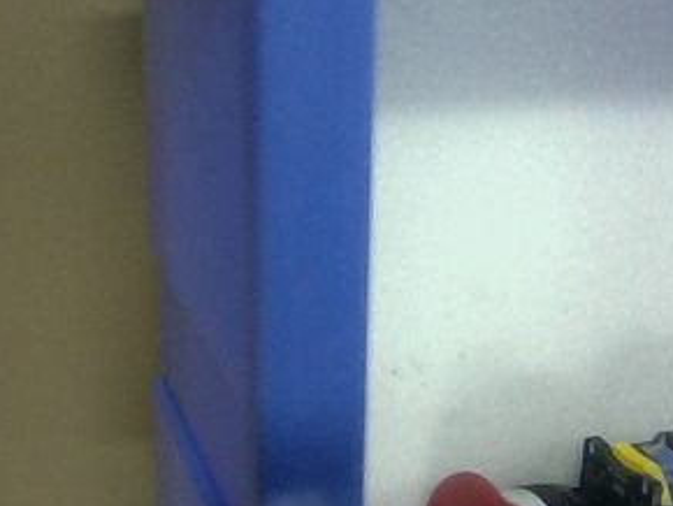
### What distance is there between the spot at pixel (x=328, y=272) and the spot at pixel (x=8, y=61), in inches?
roughly 7.7 inches

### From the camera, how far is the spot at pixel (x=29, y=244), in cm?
It's about 28.9 centimeters away.

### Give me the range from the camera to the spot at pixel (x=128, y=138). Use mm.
The camera is 290 millimeters from the spot at pixel (x=128, y=138).

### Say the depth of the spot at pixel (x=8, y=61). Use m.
The depth is 0.277 meters.

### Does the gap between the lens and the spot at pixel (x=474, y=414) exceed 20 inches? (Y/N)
N

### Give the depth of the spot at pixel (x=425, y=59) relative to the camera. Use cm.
Estimated at 26.3 centimeters.

